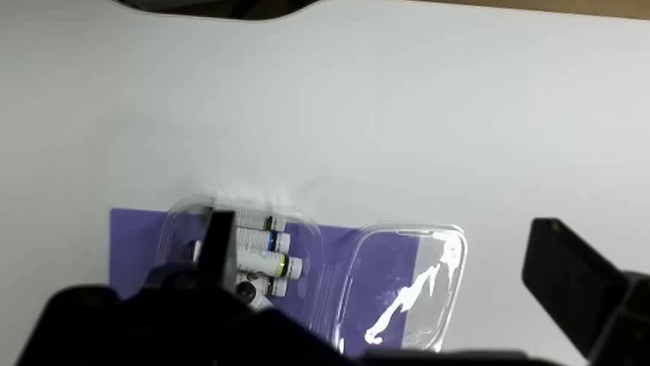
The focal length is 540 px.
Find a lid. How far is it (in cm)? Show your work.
Location: (403, 269)
Edges: (340, 288), (456, 291)
Size in pixels = √((456 - 340)² + (291 - 288)²) = 116 px
Actual size ≈ 13.0 cm
Depth = focal length · actual size / size in pixels = 540 · 13.0 / 116 = 60.5 cm
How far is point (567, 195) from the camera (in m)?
0.576
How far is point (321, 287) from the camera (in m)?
0.596
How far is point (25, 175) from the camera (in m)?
0.552
